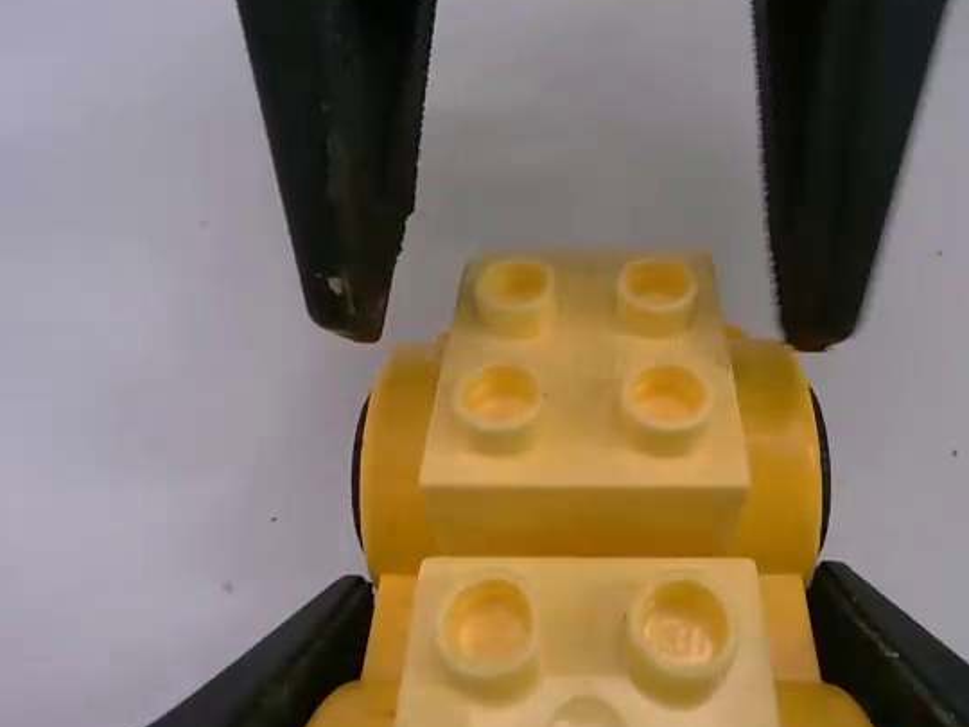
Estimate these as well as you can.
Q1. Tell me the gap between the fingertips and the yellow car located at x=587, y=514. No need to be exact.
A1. The yellow car located at x=587, y=514 is 1 in away.

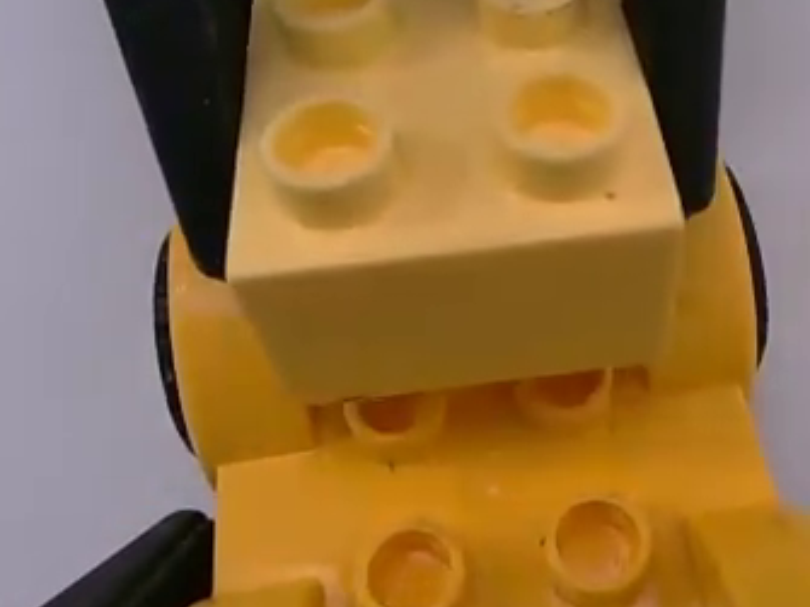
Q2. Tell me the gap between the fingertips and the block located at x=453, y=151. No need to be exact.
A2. The block located at x=453, y=151 is 2 in away.

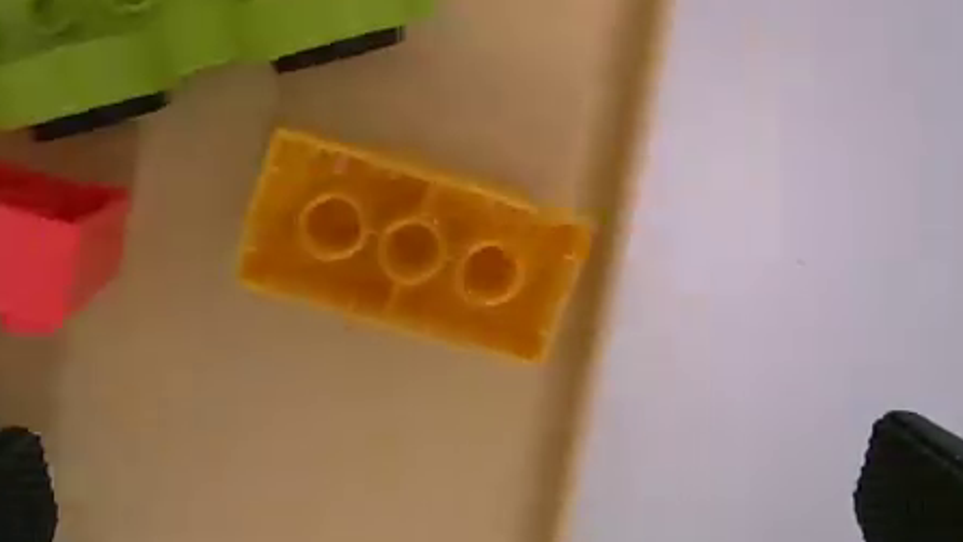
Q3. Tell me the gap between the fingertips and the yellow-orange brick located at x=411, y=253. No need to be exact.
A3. The yellow-orange brick located at x=411, y=253 is 3 in away.

